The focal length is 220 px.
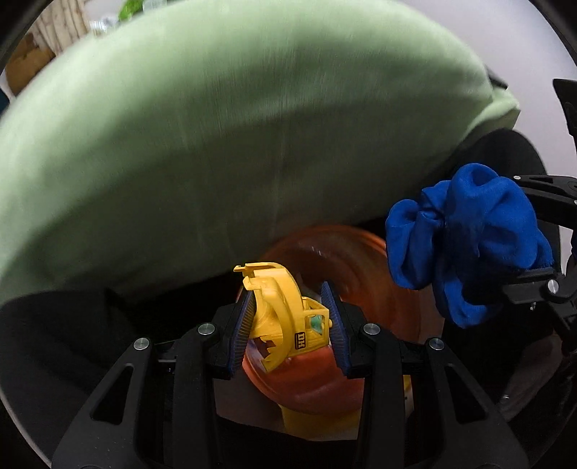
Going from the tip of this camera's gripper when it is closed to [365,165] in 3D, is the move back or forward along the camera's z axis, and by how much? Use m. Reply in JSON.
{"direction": "forward", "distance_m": 0.036}

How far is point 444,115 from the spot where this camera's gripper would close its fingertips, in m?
0.198

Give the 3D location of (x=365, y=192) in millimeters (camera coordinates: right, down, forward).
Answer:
(74, -41, 199)

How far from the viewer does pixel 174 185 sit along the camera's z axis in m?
0.119

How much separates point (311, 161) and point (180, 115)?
9.0 centimetres

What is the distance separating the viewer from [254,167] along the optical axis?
134 millimetres

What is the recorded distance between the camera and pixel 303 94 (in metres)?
0.101

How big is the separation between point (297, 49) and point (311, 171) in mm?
87

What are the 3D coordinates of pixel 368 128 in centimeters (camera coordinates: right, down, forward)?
(5.7, -7.4, 13.4)

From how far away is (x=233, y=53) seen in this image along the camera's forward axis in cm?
7.2

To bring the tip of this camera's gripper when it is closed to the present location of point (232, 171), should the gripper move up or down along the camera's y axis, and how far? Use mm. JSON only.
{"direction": "up", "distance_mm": 74}

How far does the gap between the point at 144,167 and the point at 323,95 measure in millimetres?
106

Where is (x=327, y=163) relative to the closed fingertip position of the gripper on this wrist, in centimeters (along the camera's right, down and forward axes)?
(2.9, -8.6, 2.1)

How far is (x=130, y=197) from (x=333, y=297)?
129 millimetres

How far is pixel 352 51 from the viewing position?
0.084 meters

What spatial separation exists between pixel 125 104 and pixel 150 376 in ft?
0.361

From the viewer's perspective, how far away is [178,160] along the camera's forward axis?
107 millimetres

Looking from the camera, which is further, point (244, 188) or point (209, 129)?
point (244, 188)

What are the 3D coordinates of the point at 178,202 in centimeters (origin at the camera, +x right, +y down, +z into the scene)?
(-7.0, -2.2, 13.1)

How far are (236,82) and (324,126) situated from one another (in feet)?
0.197

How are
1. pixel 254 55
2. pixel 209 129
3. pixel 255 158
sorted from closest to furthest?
pixel 254 55 < pixel 209 129 < pixel 255 158

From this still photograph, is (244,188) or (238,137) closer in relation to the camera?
(238,137)

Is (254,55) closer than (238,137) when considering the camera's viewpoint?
Yes

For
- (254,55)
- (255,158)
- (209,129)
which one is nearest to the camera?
(254,55)

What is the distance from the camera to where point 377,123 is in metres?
0.132

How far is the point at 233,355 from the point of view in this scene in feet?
0.212

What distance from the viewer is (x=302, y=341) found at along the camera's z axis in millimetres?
89
